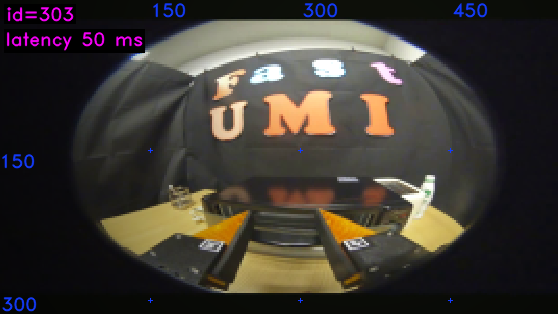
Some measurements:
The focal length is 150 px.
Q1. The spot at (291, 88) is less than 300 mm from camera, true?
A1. No

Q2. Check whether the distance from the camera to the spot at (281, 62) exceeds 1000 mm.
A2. No

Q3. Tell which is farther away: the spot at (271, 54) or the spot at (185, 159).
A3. spot at (185, 159)

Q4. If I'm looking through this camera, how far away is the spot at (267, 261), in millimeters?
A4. 230

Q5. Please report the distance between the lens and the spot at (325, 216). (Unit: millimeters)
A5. 134

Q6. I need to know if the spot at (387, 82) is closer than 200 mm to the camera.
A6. No

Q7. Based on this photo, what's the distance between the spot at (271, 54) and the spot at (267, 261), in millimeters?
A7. 1168

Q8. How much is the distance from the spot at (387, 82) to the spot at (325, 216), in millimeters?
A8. 915

